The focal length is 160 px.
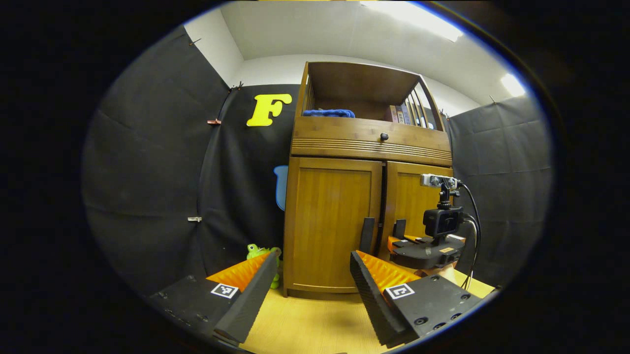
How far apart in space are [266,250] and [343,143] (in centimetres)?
54.9

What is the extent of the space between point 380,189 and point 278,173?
64.6 centimetres

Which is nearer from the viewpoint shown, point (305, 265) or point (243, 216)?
point (305, 265)

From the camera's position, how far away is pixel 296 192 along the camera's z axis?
47.2 cm

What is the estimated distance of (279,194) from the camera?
93.1 cm

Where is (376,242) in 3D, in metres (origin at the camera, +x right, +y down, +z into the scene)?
(0.204, 0.226, 0.439)

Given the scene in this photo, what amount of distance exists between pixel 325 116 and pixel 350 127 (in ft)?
0.32

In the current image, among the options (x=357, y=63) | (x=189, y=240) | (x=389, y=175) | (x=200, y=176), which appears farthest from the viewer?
(x=200, y=176)

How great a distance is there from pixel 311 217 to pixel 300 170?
0.17 metres

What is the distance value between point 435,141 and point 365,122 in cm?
28.2

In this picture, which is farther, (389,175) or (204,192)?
(204,192)

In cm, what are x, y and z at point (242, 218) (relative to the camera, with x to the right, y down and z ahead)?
(-44.8, 27.7, 91.1)

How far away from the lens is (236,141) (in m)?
0.96

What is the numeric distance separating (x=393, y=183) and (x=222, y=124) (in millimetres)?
1182

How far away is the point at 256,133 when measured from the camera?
96.2 cm

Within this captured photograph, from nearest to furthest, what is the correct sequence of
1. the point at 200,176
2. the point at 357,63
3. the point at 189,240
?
the point at 357,63
the point at 189,240
the point at 200,176

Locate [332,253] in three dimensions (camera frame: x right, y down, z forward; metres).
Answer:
(0.064, 0.269, 0.451)

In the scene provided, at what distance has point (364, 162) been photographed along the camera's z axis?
0.46m

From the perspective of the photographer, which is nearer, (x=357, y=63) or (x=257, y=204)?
(x=357, y=63)

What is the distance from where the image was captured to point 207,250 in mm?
782

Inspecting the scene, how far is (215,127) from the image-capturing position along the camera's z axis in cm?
94.3

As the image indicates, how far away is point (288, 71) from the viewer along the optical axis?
3.504 ft

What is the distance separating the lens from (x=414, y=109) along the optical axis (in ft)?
2.38
